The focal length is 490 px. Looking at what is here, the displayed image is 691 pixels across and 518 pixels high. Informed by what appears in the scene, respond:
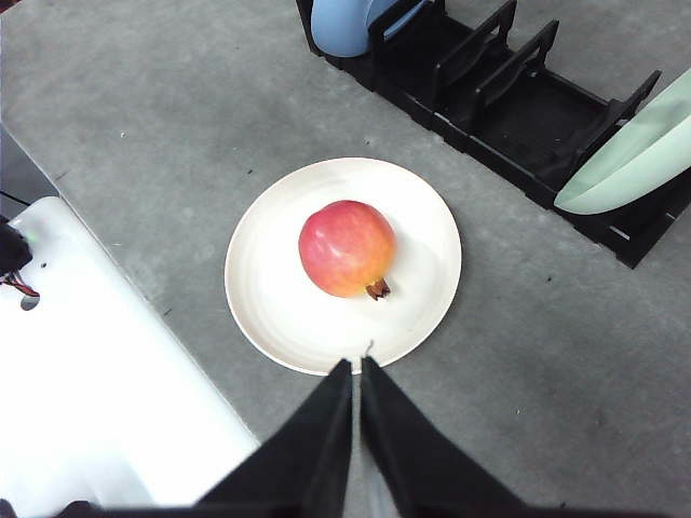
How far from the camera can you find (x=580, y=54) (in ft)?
1.64

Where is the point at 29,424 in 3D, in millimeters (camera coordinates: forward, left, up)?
(414, 275, -141)

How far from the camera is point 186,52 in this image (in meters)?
0.58

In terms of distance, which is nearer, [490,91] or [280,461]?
[280,461]

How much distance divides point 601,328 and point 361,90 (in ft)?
1.08

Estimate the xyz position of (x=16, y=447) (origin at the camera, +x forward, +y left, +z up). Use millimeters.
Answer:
(407, 282, -159)

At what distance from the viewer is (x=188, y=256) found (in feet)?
1.52

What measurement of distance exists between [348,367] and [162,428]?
336 mm

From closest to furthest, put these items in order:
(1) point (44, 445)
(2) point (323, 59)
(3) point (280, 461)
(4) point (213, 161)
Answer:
(3) point (280, 461) < (1) point (44, 445) < (4) point (213, 161) < (2) point (323, 59)

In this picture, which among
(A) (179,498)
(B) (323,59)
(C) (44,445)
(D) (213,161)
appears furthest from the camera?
(B) (323,59)

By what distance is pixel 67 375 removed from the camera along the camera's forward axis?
1.404ft

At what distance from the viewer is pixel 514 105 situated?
0.48m

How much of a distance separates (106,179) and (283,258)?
0.746 ft

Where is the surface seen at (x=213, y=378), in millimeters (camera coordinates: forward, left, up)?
(408, 118, -101)

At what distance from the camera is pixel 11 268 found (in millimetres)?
473

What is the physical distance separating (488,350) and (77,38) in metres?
0.63

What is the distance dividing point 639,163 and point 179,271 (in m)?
0.38

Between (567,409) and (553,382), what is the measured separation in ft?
0.07

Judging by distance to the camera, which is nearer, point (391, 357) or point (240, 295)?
point (391, 357)

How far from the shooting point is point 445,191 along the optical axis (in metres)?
0.45

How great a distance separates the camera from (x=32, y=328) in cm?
45.3

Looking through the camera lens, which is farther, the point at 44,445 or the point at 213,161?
the point at 213,161

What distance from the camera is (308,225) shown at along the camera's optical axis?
0.39 metres
